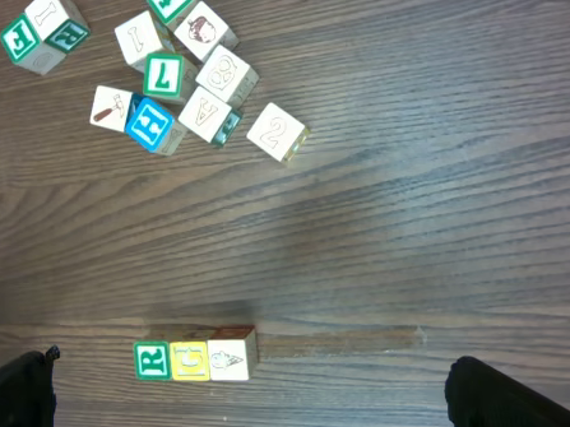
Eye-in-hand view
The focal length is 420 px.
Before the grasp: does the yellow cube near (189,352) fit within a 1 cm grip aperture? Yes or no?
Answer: no
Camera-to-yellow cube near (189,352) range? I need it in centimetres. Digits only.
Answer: 30.9
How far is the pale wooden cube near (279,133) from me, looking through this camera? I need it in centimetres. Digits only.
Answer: 28.3
